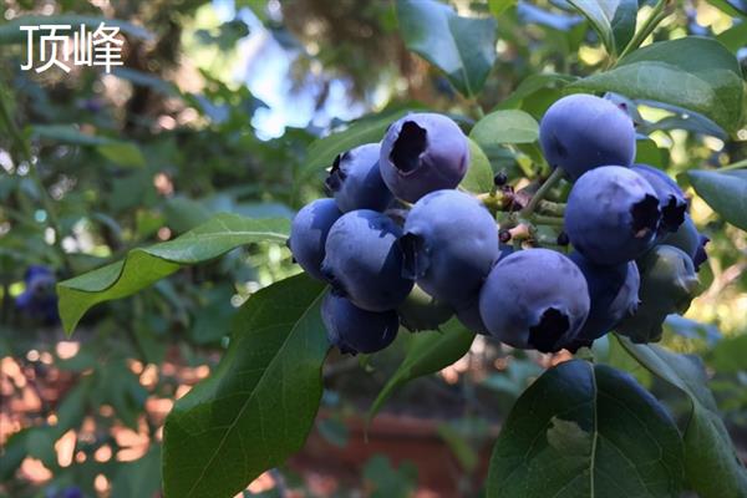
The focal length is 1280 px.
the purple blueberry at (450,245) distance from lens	0.165 meters
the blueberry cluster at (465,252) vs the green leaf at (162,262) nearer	The blueberry cluster
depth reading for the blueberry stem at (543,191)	0.186 meters
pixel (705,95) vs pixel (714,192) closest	Pixel (705,95)
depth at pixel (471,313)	0.177 meters
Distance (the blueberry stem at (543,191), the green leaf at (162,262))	0.059 meters
